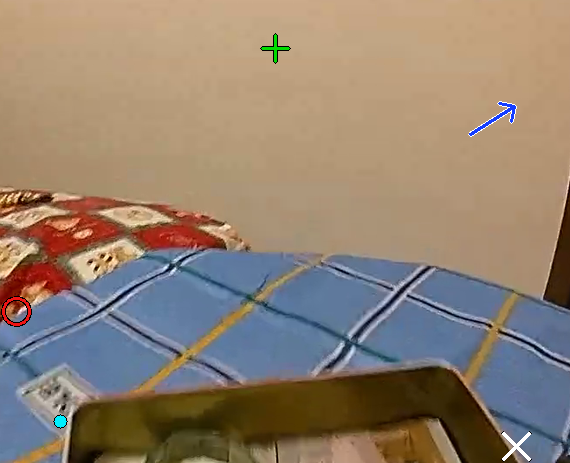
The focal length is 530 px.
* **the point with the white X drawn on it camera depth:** 27.6 cm
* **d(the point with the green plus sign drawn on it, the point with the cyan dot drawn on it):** 123.1 cm
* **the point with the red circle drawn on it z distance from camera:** 39.8 cm
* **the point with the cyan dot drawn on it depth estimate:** 26.6 cm
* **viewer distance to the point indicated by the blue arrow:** 115.3 cm
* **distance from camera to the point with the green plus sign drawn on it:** 134.3 cm
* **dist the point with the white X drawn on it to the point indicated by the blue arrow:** 105.8 cm
